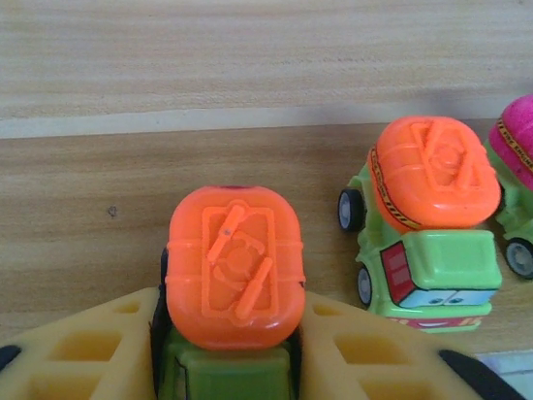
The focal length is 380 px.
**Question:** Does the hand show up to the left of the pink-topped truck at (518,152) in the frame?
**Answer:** yes

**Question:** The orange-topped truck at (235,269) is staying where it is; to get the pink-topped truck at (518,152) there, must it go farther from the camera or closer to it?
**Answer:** closer

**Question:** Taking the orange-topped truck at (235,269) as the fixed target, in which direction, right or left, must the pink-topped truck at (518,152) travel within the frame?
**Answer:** left

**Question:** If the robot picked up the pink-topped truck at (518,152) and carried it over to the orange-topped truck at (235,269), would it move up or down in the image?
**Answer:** down

